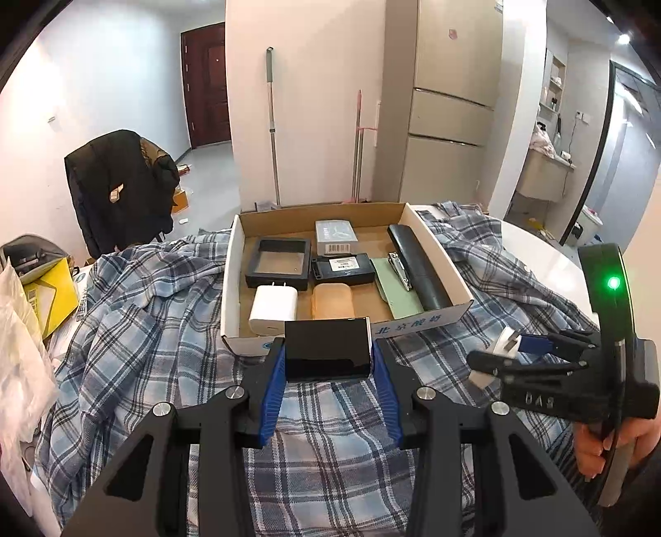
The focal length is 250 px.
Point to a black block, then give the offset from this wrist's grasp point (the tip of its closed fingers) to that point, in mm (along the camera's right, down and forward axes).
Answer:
[328,350], offset (-1, 0, -9)

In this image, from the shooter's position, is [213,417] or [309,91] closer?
[213,417]

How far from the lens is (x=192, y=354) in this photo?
20.0 cm

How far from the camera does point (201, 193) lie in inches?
82.83

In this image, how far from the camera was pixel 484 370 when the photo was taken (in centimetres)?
17.1

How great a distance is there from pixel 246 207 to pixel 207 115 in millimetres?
2814

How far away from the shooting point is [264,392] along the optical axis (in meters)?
0.077

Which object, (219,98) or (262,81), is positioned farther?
(219,98)

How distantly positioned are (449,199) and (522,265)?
121.5 cm

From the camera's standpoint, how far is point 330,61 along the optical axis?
1076 mm

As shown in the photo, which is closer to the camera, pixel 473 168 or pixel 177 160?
pixel 473 168

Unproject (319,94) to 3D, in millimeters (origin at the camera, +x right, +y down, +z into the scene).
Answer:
(-60, -1097, 1219)

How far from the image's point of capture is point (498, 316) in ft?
0.833

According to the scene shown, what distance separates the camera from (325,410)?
0.607 ft

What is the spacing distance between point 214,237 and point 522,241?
1.786 ft

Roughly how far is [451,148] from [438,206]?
38.14 inches

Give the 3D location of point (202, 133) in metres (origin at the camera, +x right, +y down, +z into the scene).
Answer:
(-2.066, -2.355, 3.228)

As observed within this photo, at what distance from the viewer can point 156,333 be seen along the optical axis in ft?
0.726
